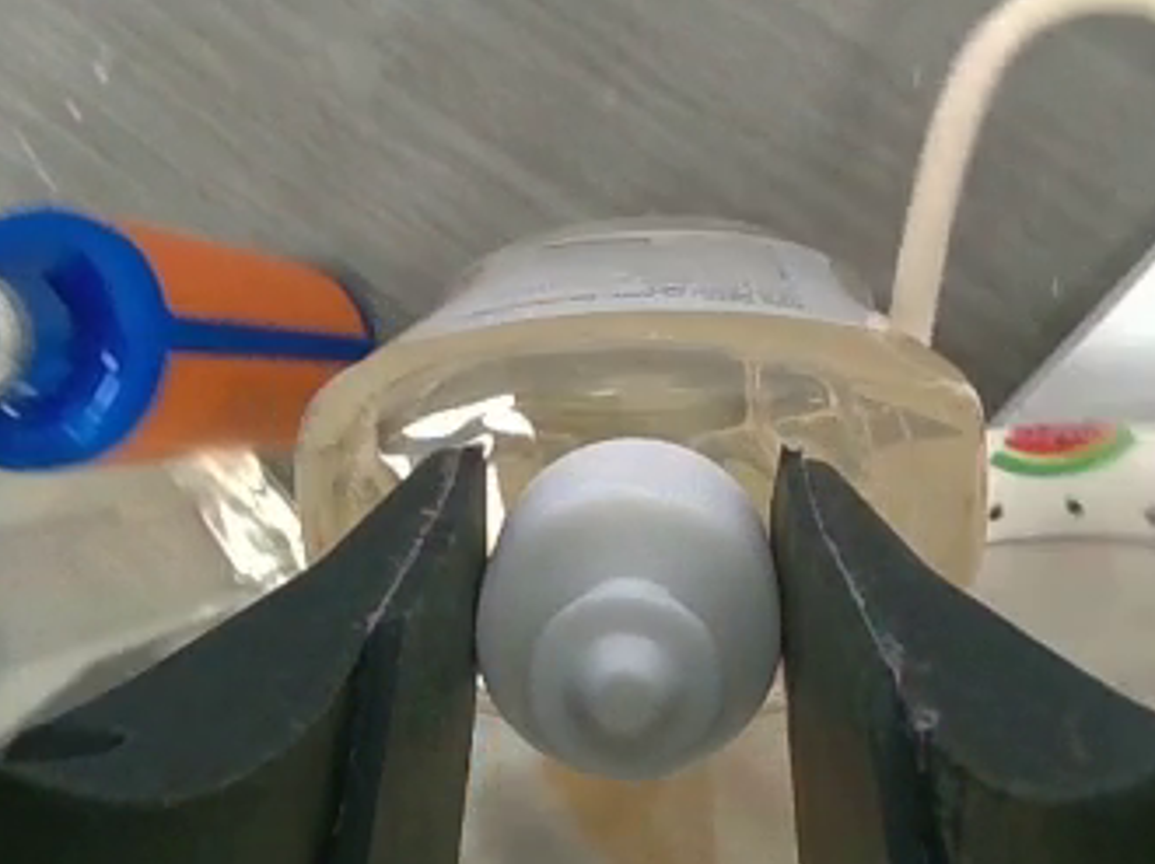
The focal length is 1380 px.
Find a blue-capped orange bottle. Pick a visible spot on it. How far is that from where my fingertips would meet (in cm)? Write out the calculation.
Where the fingertips would meet: pixel (629, 485), depth ≈ 14.9 cm
Blue-capped orange bottle: pixel (64, 337), depth ≈ 27.0 cm
Forward = object depth - fingertip depth = 27.0 - 14.9 = 12.1 cm
Right of the fingertips ≈ -11.3 cm
Down from the fingertips ≈ -1.4 cm
Total distance = sqrt(forward^2 + right^2 + down^2) = sqrt(12.1^2 + (-11.3)^2 + (-1.4)^2) = 16.6 cm
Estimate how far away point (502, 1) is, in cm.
40.7
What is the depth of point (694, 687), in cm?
12.5
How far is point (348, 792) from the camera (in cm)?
8.2
